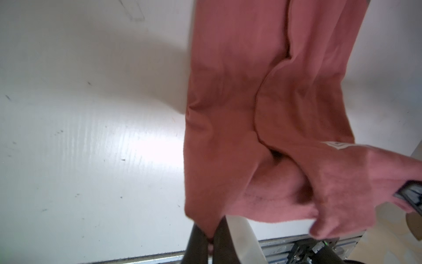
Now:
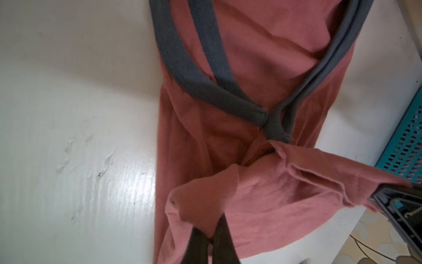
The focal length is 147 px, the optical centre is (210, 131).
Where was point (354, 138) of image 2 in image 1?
out of view
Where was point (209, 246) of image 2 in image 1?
on the gripper
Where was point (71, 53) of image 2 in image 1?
out of view
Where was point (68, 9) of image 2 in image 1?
out of view
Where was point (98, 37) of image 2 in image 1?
out of view
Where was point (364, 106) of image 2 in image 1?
out of view
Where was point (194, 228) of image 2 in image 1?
on the gripper
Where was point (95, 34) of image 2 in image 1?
out of view
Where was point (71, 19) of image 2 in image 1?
out of view
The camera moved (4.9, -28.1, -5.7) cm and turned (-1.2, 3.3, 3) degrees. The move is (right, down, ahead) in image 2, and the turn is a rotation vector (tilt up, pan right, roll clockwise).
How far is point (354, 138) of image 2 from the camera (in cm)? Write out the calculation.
Same point in image 1: out of view, so can't triangulate
Depth by eye ~ 29.3 cm
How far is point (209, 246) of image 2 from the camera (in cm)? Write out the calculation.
Same point in image 1: it moves with the camera, so can't triangulate
Depth by eye ~ 6.6 cm
